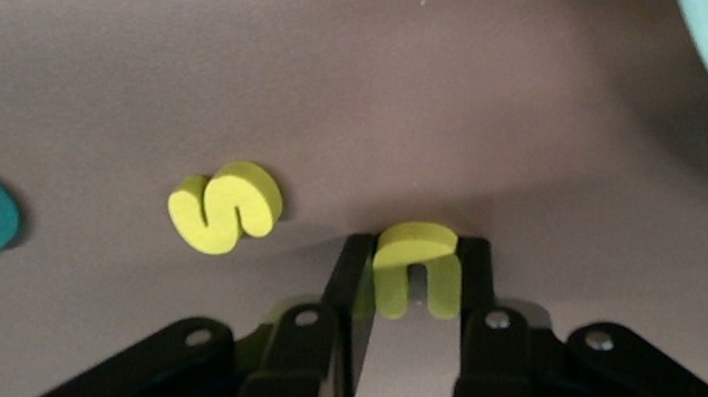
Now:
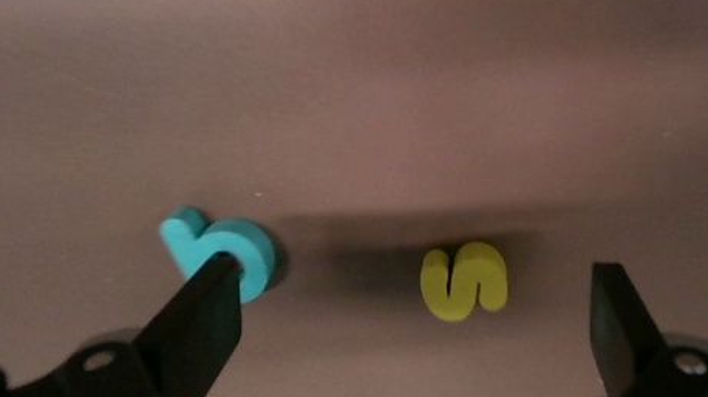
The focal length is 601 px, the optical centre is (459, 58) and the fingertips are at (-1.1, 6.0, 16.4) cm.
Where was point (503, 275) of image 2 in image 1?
[260, 194]
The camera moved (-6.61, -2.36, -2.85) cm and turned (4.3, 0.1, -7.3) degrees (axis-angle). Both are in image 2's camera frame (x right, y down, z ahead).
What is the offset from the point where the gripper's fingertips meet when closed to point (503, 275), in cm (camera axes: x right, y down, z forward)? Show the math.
Match in image 1: (260, 194)
Lens distortion: small
Corrected for the turn = (260, 194) rotated by (-4.3, -0.1, 7.3) degrees = (236, 215)
Parallax in x = 236 - 503 = -267 px
Pixels from centre = 236 - 459 = -223 px
Depth = (focal length × move right - pixels from centre × move ahead) / parallax = (601 × (-6.61) - (-223) × (-2.85)) / (-267) = (-3972.61 - 635.55) / (-267) = -4608.16 / (-267) = 17.3 cm
Right of the camera = (x - centre x) × depth / focal length = (503 - 459) × 17.3 / 601 = 1.3 cm
Down from the camera = (y - centre y) × depth / focal length = (275 - 58) × 17.3 / 601 = 6.2 cm
From the fingertips = (right, down, depth) - fingertips = (1.3, 6.2, 17.3) - (-1.1, 6.0, 16.4) = (2.4, 0.2, 0.9) cm
Between the fingers? maybe
